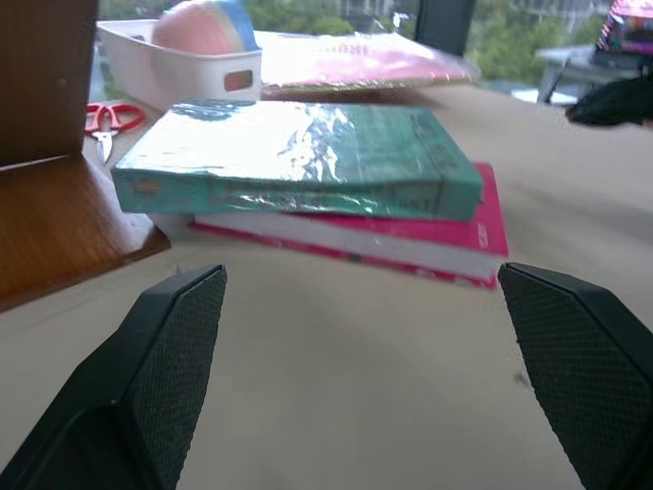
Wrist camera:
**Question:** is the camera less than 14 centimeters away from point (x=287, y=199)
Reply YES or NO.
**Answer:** NO

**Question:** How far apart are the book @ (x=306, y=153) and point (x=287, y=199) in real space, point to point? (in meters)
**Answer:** 0.042 meters

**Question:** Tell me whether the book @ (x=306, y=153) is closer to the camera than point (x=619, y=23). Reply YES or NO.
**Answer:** YES

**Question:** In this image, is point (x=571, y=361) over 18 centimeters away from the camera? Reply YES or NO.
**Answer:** NO

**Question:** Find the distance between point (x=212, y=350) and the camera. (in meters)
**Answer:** 0.092 meters

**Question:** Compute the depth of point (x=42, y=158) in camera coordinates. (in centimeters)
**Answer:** 35.0 centimeters

